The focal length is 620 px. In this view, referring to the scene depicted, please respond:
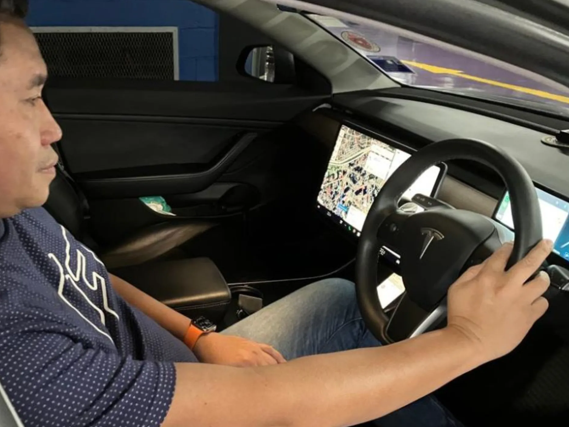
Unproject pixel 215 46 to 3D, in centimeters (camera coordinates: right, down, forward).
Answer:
(-39, -94, 351)

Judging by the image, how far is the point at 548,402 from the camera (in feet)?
4.93

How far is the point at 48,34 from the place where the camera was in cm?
312

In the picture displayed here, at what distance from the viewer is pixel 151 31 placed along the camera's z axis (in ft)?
11.1

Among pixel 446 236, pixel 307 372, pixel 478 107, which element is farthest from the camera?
pixel 478 107

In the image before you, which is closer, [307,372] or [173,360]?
[307,372]

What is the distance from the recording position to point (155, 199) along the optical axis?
217 centimetres

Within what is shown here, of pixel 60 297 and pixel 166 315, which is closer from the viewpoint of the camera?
pixel 60 297

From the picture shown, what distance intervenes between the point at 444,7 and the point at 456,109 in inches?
56.4

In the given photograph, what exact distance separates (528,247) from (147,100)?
1.51m

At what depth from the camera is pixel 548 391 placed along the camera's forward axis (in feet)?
4.93

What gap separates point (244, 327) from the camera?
140cm

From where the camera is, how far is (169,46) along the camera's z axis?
3.47 m

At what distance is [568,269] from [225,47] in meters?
2.28

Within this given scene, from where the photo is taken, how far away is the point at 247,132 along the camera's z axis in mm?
2239

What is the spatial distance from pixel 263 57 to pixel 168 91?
1.33 feet

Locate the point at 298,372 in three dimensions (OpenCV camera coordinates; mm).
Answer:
(19, 213, 833)

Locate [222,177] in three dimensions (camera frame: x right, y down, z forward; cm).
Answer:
(-23, -13, 227)

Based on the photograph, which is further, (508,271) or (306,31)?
(306,31)

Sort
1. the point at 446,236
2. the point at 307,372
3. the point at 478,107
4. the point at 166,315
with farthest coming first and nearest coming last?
the point at 478,107 → the point at 166,315 → the point at 446,236 → the point at 307,372

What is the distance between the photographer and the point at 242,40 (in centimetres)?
252

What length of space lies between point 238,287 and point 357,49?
3.16ft

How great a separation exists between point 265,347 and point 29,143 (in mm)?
637
